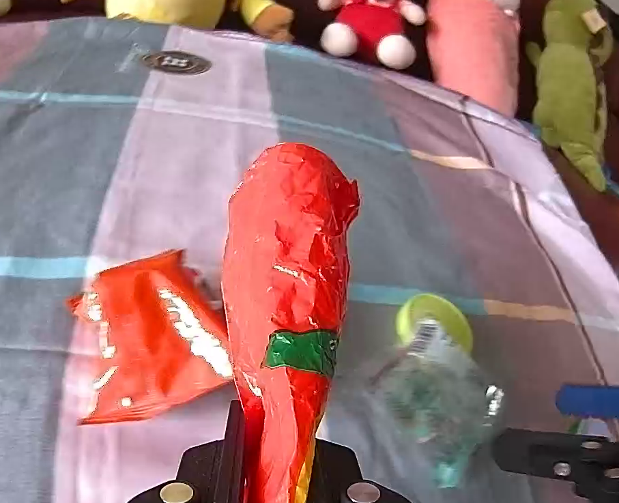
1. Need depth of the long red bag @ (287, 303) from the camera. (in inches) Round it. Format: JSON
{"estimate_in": 4}
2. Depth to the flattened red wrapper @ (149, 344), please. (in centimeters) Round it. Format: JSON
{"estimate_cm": 16}
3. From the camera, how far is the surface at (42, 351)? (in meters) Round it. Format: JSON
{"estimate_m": 0.17}
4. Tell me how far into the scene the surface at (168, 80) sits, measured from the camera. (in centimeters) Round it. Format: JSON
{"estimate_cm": 40}
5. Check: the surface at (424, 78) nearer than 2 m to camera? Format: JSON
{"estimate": true}
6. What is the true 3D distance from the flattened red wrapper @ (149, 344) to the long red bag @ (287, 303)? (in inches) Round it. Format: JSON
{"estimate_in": 4}
